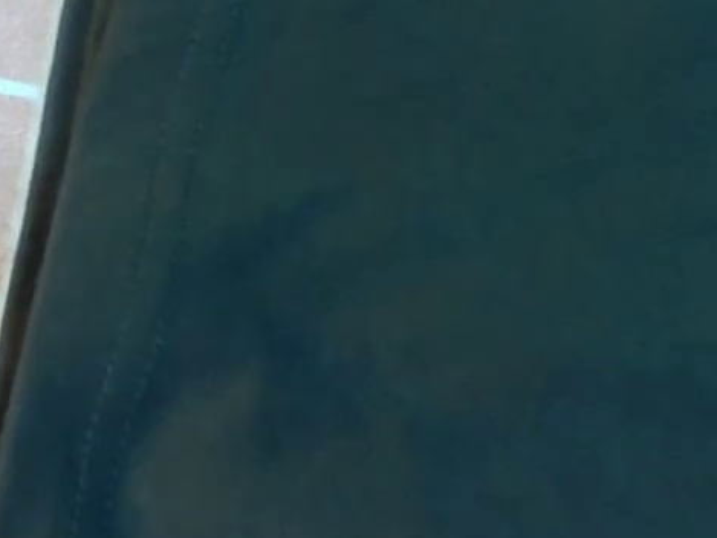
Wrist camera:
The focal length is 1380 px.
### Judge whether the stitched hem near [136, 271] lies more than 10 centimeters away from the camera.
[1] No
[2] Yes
2

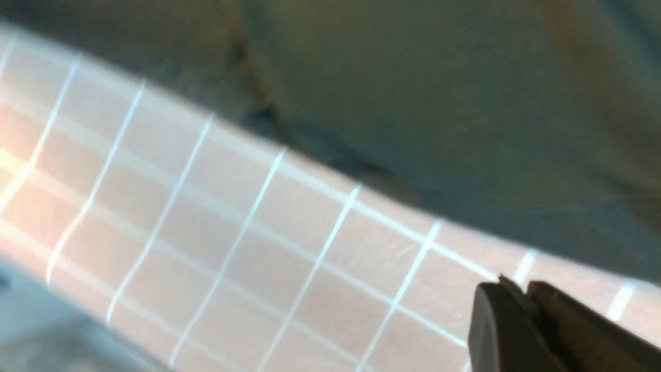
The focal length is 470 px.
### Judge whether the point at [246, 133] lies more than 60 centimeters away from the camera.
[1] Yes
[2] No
2

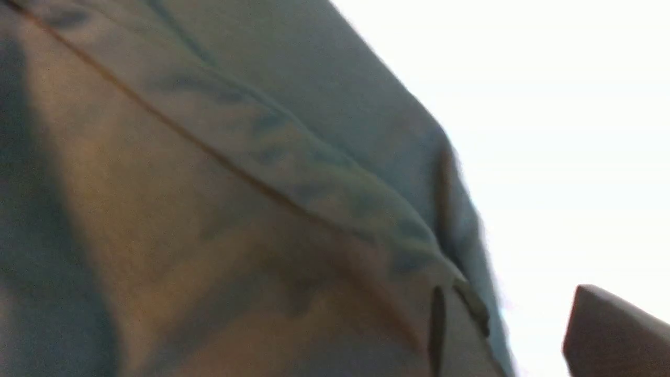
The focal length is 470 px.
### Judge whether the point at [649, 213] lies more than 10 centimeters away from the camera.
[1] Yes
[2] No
1

